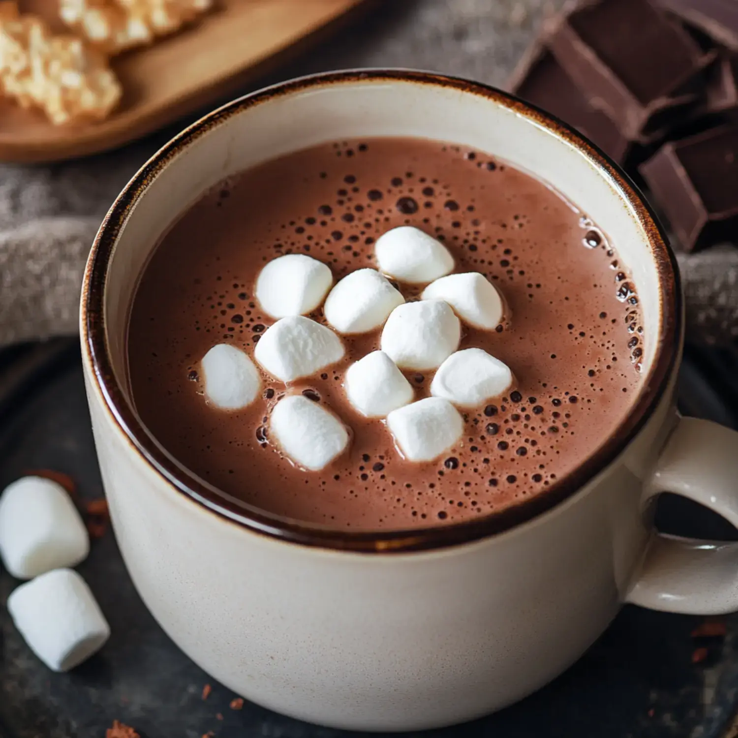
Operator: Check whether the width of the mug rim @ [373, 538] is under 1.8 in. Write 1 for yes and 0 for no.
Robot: 0
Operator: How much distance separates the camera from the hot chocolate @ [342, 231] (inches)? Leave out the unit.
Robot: 11
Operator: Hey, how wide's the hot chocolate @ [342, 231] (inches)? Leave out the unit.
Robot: 3
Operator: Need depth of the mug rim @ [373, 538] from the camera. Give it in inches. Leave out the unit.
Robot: 8
